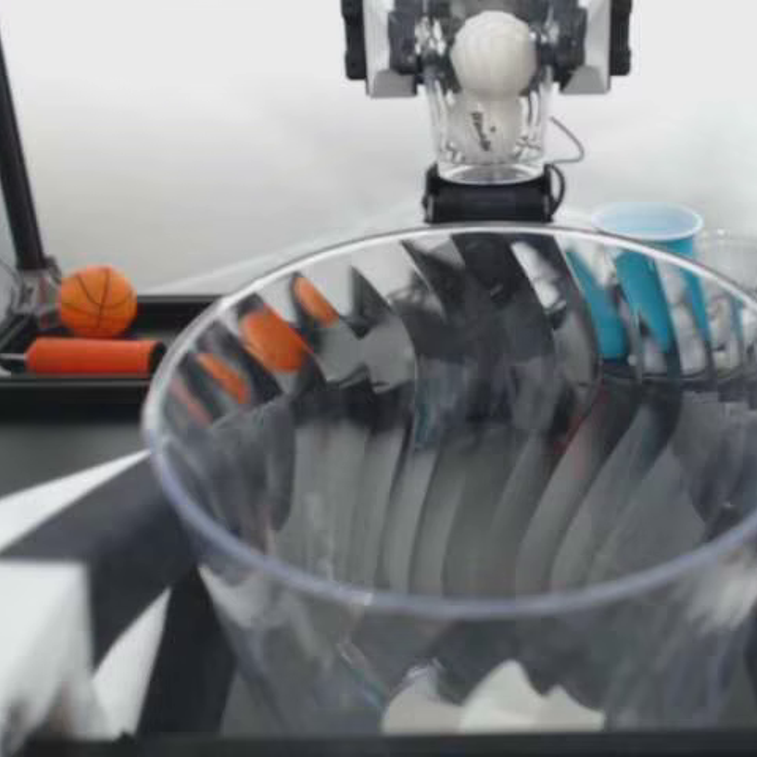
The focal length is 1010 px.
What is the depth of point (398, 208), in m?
1.093
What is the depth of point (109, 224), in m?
0.970
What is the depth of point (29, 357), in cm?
82.5
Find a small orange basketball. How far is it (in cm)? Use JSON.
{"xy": [96, 302], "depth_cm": 88.2}
